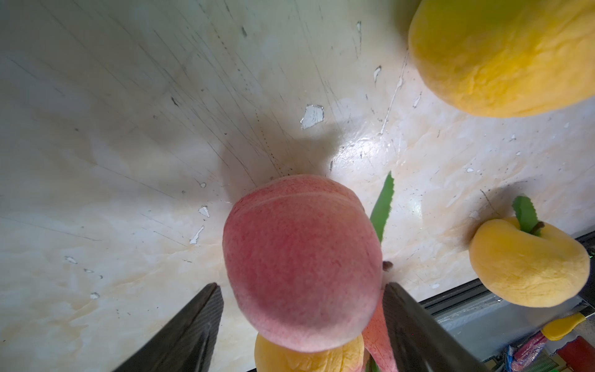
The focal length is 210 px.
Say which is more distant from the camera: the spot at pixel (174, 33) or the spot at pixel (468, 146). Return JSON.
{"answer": "spot at pixel (468, 146)"}
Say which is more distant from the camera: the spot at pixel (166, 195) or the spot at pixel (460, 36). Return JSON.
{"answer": "spot at pixel (166, 195)"}
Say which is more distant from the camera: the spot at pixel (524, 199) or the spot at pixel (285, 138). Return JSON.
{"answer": "spot at pixel (524, 199)"}
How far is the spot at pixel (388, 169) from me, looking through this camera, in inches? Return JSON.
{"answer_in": 5.7}
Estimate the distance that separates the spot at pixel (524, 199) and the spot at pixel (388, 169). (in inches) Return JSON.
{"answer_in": 6.3}
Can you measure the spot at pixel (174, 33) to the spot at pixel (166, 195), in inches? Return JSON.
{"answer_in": 2.8}
